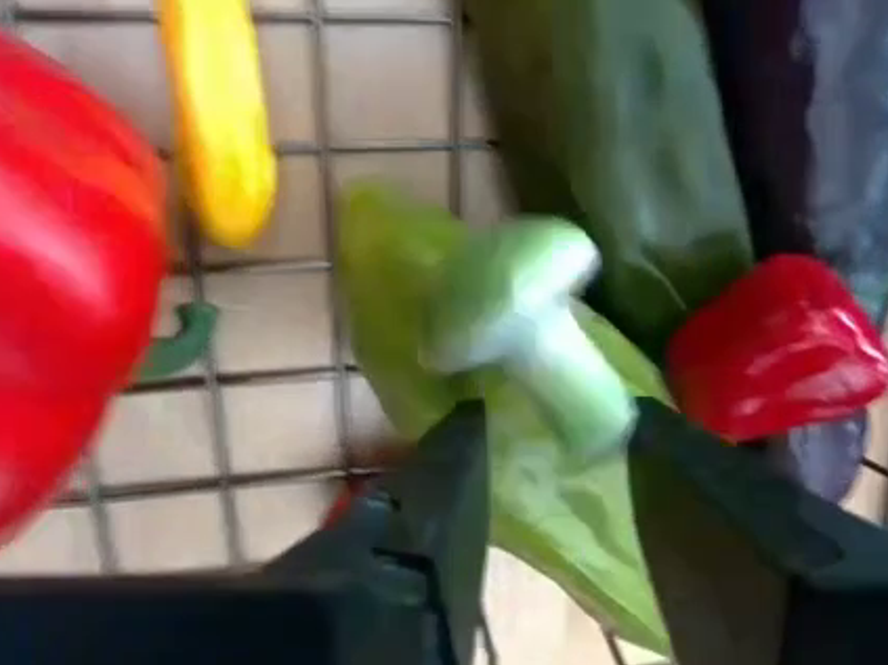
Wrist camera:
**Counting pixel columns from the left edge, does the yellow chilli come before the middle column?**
Yes.

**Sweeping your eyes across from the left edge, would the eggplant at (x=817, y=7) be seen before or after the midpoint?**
After.

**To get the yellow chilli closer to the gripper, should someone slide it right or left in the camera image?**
Right.

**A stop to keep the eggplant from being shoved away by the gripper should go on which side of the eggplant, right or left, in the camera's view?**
Right.

